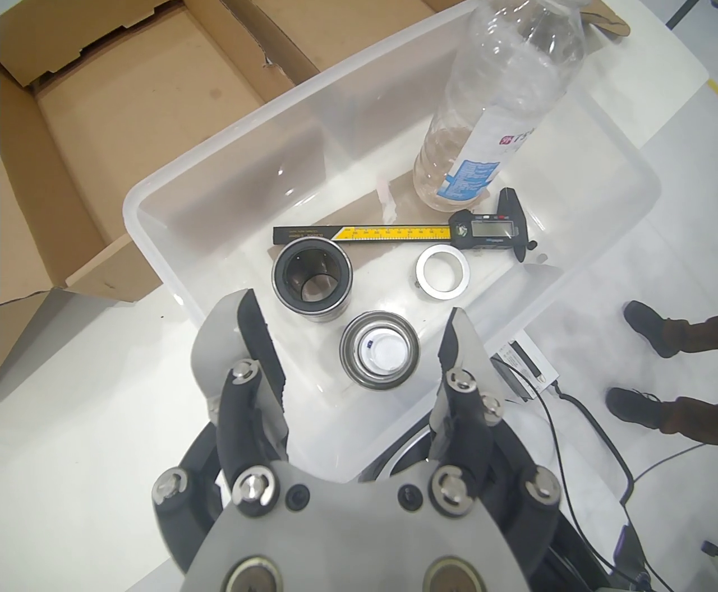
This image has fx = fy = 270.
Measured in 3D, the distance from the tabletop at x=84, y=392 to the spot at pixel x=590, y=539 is 96 cm.
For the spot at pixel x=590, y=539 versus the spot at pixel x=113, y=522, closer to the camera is the spot at pixel x=113, y=522.
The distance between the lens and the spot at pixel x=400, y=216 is 25 cm.
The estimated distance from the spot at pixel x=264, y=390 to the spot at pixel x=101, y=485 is 25 cm.
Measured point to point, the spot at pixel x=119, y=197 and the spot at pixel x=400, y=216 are 27 cm apart.
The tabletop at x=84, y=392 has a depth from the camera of 22 cm.
